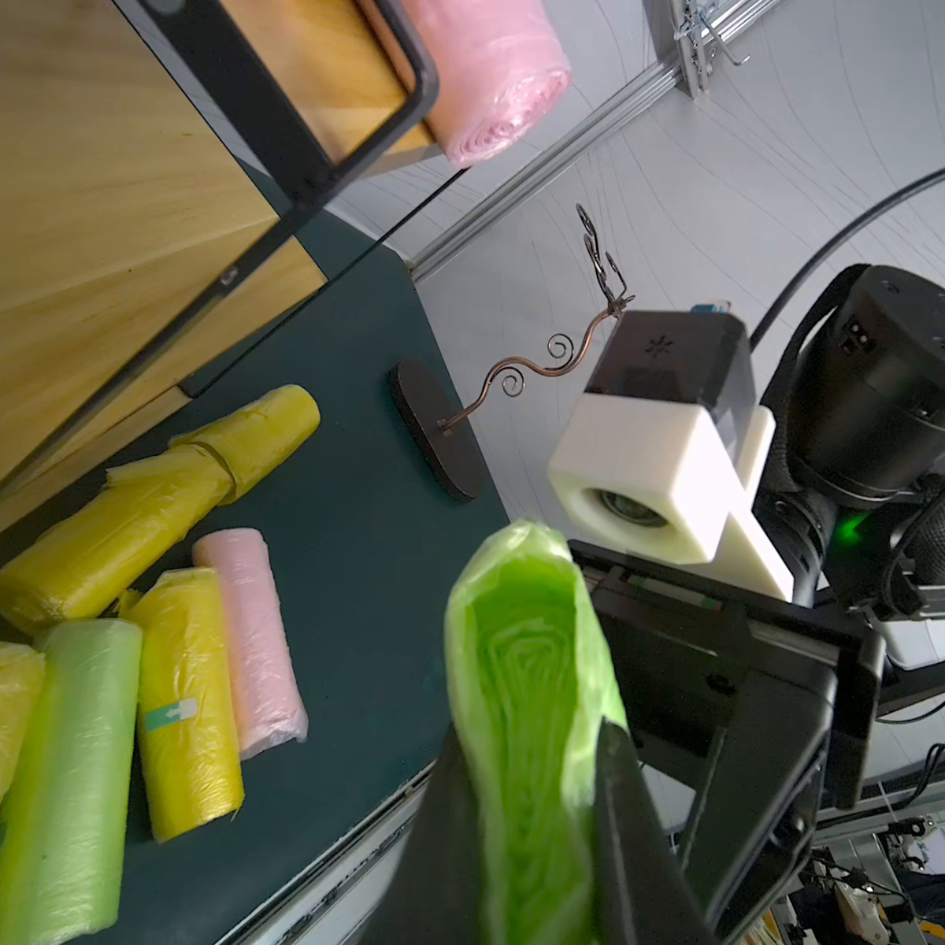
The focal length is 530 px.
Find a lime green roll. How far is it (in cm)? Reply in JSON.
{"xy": [52, 887], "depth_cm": 23.9}
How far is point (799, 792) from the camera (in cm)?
13.1
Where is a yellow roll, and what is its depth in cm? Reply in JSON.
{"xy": [188, 730], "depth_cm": 30.9}
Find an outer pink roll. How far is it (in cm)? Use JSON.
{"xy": [235, 553], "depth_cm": 38.9}
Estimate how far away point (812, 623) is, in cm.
15.1
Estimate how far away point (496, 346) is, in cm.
97.2
